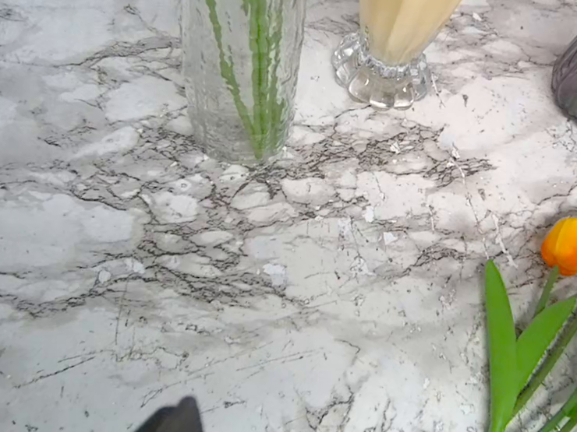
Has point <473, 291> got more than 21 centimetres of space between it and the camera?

Yes.

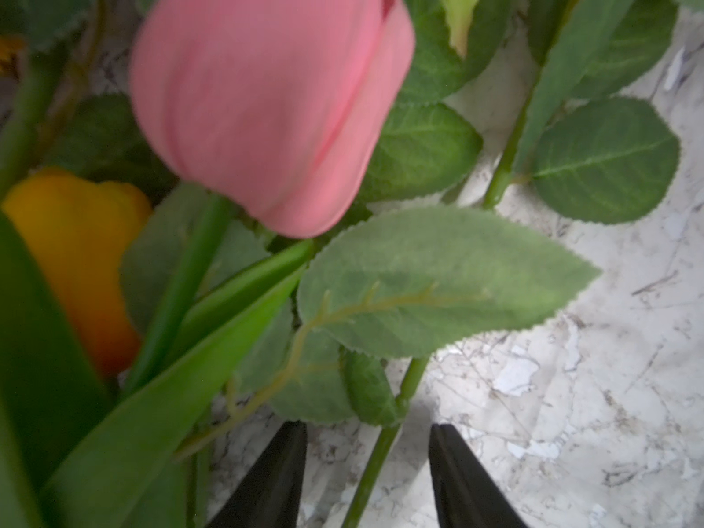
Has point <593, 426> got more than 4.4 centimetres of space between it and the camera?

Yes.

